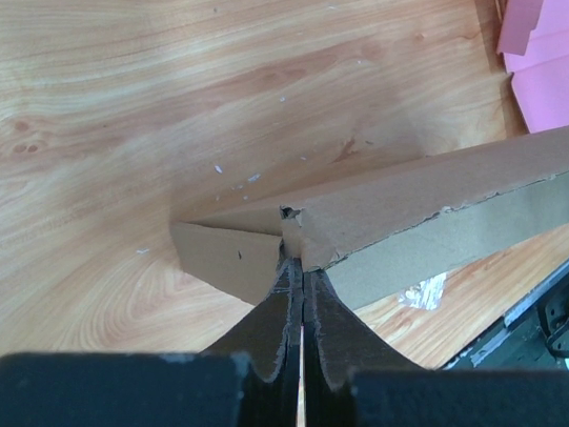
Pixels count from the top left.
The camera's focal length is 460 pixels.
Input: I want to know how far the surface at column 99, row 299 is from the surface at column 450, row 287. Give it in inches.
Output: They're about 10.8 in apart.
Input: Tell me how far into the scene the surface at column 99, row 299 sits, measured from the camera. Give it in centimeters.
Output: The camera is 24.6 cm from the surface at column 99, row 299.
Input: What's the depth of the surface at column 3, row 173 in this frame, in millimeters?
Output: It's roughly 223 mm from the lens.
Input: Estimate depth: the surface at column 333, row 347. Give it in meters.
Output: It's 0.080 m away.
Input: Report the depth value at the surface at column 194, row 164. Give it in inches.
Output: Roughly 10.5 in.
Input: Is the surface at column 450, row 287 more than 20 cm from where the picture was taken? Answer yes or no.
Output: Yes
